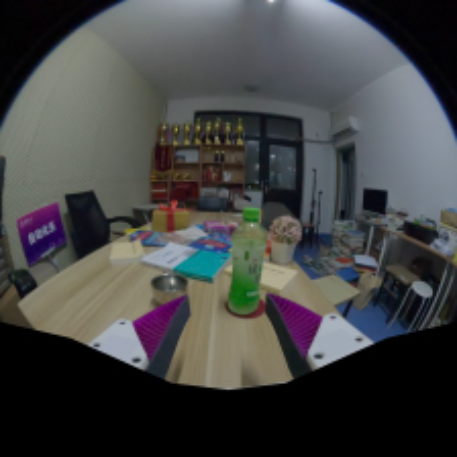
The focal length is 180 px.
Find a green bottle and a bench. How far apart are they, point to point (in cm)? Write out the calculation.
Green bottle: pixel (247, 266), depth ≈ 29.8 cm
Bench: pixel (92, 292), depth ≈ 34.0 cm
Gap across the image ≈ 40.8 cm
Depth gap = 34.0 - 29.8 = 4.2 cm
Distance = sqrt(gap across the image^2 + depth gap^2) = sqrt(40.8^2 + 4.2^2) = 41.0 cm
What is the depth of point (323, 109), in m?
2.865
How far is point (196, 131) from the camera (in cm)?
307.0
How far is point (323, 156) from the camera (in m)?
3.131
